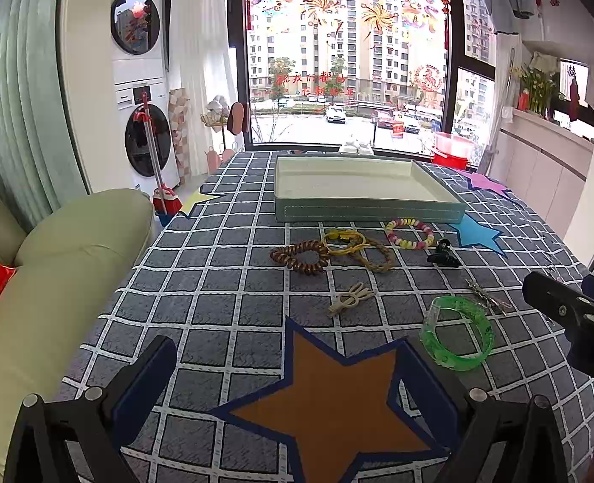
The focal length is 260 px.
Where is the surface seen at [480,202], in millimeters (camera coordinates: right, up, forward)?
(375, 86, 436)

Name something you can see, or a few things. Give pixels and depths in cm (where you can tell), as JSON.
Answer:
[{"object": "beige bow clip", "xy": [350, 299], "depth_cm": 23.0}, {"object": "pastel bead bracelet", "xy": [409, 231]}, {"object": "empty teal tray", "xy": [367, 216], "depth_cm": 34.4}, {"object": "green bangle", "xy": [458, 337]}, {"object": "green sofa", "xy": [48, 278]}, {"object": "brown coil band", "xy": [301, 257]}]

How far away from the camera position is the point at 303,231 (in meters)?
0.327

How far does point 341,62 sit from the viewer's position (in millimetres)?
1763

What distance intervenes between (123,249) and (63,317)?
0.212 m

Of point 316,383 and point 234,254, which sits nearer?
point 316,383

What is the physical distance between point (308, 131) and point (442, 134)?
3.785 feet

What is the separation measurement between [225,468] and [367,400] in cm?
10.5

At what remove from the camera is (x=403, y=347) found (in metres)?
0.096

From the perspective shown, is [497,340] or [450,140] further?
[450,140]

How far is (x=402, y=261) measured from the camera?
28.0 centimetres

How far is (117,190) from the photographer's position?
1.945 ft

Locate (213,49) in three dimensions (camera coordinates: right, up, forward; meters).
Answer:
(-0.625, 1.529, 1.582)

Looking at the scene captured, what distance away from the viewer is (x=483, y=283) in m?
0.247

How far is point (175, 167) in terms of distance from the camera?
180.1cm

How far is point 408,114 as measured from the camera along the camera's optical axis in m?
1.943

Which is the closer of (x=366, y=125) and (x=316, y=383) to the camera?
(x=316, y=383)
